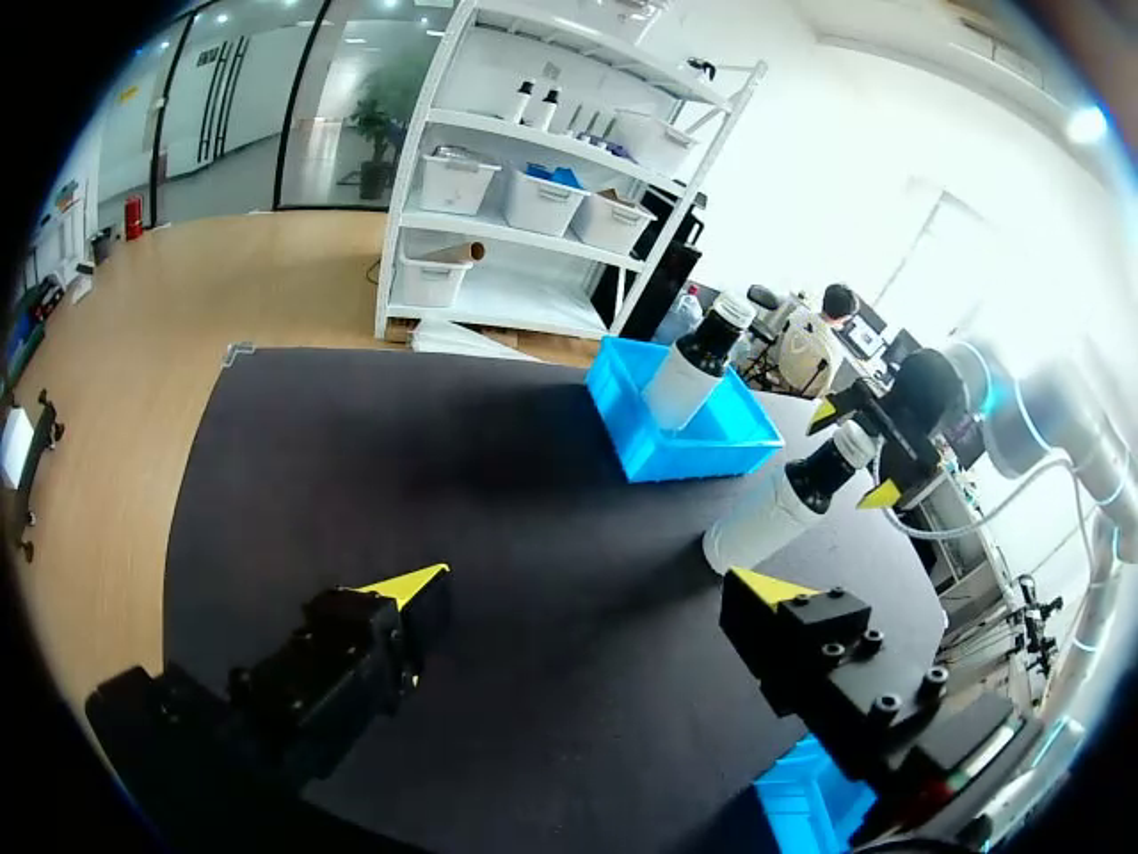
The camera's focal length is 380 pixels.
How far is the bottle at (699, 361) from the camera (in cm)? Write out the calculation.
True size ≈ 5.8 cm
Edges: (675, 343), (721, 377)
Apparent size = √((721 − 675)² + (377 − 343)²) = 57 px
Distance from the camera = focal length × true size ÷ apparent size = 380 × 5.8 ÷ 57 = 38.7 cm
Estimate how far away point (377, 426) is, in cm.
31.4
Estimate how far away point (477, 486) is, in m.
0.320
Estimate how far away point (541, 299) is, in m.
1.742
